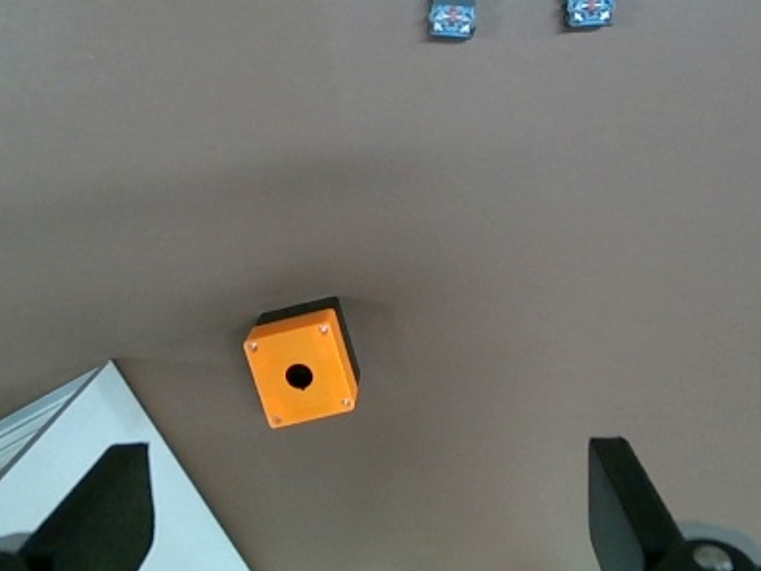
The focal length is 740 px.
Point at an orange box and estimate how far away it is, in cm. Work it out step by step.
Pixel: (298, 347)
Edge pixels: (288, 309), (316, 419)
Apparent size = √((316 − 288)² + (419 − 309)²) = 114 px
True size ≈ 9.3 cm
Distance = focal length × true size / apparent size = 740 × 9.3 / 114 = 60.4 cm
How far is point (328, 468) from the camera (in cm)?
68.1
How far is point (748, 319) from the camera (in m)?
0.649
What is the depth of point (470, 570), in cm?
70.2
